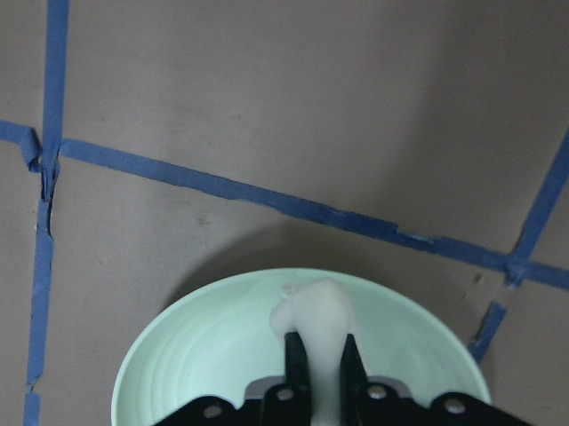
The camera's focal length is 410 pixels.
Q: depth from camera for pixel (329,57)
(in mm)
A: 182 mm
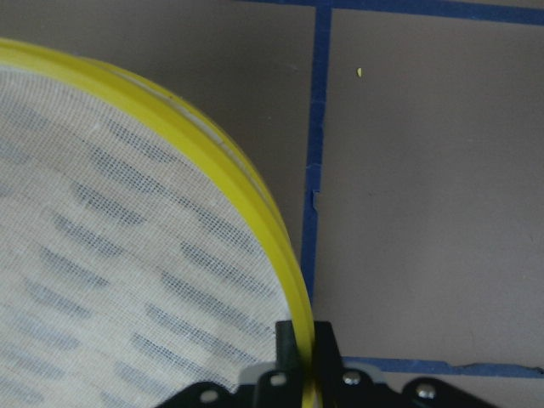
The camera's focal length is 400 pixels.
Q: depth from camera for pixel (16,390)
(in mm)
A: 176 mm
